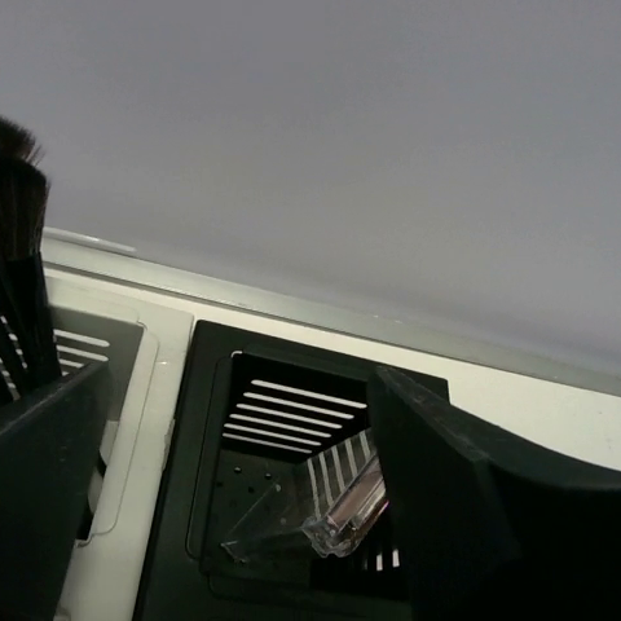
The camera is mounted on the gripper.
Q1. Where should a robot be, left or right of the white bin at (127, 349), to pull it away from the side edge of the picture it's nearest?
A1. right

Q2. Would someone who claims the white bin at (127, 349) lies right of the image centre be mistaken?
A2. yes

